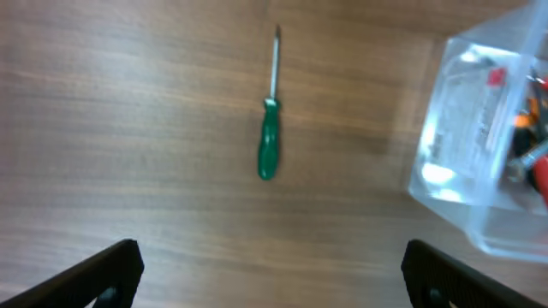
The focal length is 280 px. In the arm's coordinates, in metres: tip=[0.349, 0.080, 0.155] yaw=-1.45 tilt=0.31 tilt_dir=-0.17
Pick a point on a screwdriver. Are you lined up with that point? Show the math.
Screwdriver: pixel (269, 148)
Going straight down, the gripper lands at: (256, 165)
Offset right in the picture ≈ 0.011 m
Offset up in the picture ≈ 0.016 m
Picture right, in the arm's axes = (cos(yaw), sin(yaw)) = (cos(-1.45), sin(-1.45)) = (0.121, -0.993)
Picture up, in the arm's axes = (-sin(yaw), cos(yaw)) = (0.993, 0.121)
Move = offset right · picture right + offset up · picture up = 0.011 · (0.121, -0.993) + 0.016 · (0.993, 0.121) = (0.017, -0.009) m
Target = tip + move = (0.349, 0.080) + (0.017, -0.009) = (0.366, 0.071) m
Distance to move = √(0.017² + (-0.009)²) = 0.019 m
Lined up (within 0.02 m)? 0.019 < 0.02, so yes
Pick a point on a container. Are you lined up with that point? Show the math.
Container: pixel (467, 189)
Going straight down, the gripper lands at: (256, 165)
Offset right in the picture ≈ 0.148 m
Offset up in the picture ≈ -0.005 m
Picture right, in the arm's axes = (cos(yaw), sin(yaw)) = (cos(-1.45), sin(-1.45)) = (0.121, -0.993)
Picture up, in the arm's axes = (-sin(yaw), cos(yaw)) = (0.993, 0.121)
Move = offset right · picture right + offset up · picture up = 0.148 · (0.121, -0.993) + (-0.005) · (0.993, 0.121) = (0.013, -0.148) m
Target = tip + move = (0.349, 0.080) + (0.013, -0.148) = (0.362, -0.068) m
Distance to move = √(0.013² + (-0.148)²) = 0.149 m
Lined up (within 0.02 m)? 0.149 ≥ 0.02, so no
